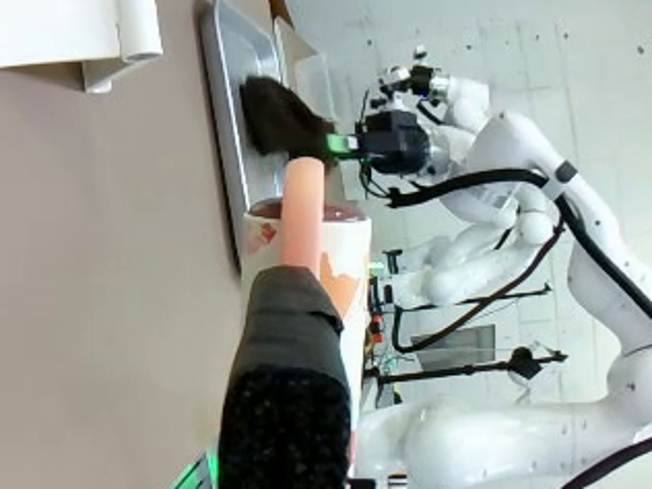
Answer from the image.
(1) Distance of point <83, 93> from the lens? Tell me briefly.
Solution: 54.0cm.
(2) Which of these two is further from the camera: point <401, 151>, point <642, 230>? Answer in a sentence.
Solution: The more distant is point <642, 230>.
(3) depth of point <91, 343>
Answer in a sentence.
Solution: I'd estimate 50.6cm.
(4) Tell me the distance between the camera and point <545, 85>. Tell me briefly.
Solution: Roughly 386.3cm.
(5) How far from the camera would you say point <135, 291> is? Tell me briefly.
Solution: 59.0cm from the camera.
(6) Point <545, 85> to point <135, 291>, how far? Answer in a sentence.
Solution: It's about 364.7cm.
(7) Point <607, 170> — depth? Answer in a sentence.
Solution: It's about 382.8cm away.
